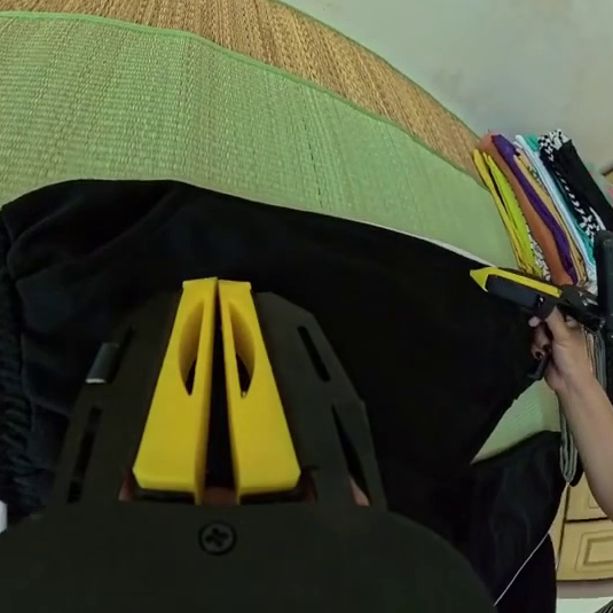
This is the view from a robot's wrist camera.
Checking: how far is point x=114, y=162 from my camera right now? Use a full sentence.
The camera is separated from point x=114, y=162 by 0.206 metres.

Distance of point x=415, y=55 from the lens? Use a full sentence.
Point x=415, y=55 appears at a camera distance of 0.647 metres.

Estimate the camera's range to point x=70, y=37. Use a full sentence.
The distance from the camera to point x=70, y=37 is 0.202 metres.

